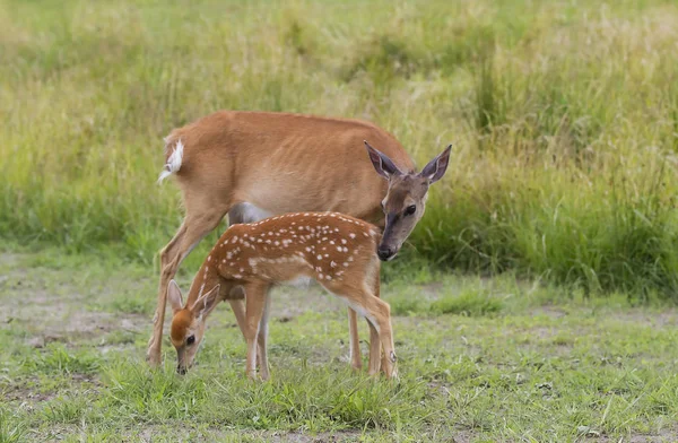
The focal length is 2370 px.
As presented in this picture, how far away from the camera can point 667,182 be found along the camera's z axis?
18.3m

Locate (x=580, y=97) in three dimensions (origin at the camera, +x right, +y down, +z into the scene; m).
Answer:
(2.22, -1.14, 21.77)

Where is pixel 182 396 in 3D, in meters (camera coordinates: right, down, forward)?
(-0.82, 0.91, 12.37)

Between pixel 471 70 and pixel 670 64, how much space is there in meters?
2.59

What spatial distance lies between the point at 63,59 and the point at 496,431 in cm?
1788

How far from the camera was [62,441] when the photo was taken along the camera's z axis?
438 inches

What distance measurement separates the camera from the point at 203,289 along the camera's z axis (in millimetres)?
13609

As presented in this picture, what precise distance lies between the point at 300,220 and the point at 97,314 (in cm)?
415

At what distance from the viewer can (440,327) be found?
53.5 ft

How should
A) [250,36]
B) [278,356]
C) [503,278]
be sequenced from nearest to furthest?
[278,356]
[503,278]
[250,36]

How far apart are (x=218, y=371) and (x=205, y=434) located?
2163mm

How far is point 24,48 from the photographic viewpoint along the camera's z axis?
100 ft

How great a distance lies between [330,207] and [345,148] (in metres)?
0.40

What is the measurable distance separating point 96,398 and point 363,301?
1.54 meters

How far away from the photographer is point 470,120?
863 inches

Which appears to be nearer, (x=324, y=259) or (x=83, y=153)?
(x=324, y=259)

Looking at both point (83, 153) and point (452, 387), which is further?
point (83, 153)

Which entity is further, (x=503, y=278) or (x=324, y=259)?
(x=503, y=278)

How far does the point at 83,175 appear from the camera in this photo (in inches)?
867

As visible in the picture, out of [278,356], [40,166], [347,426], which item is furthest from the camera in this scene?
[40,166]

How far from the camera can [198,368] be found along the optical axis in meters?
14.0

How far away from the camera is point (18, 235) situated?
20937mm

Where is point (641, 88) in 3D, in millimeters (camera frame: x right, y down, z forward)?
(2838, -1246, 22250)
